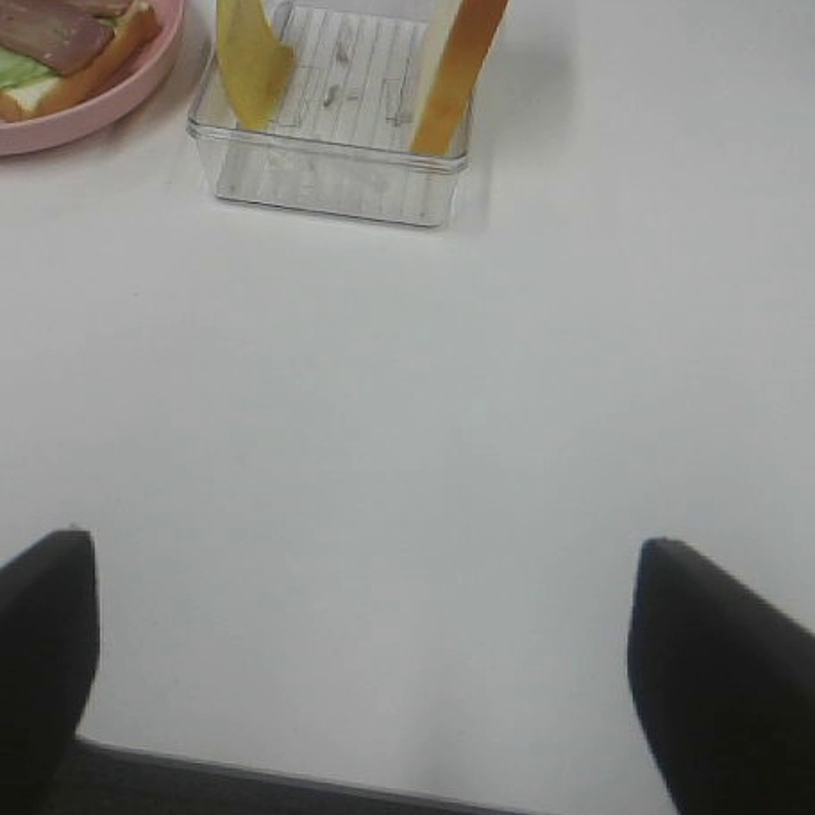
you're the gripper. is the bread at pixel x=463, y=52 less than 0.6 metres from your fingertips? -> yes
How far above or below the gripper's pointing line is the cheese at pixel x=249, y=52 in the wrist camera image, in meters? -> up 0.059
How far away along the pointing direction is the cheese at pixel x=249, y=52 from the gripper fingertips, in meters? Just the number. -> 0.398
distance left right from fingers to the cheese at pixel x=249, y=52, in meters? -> left 0.056
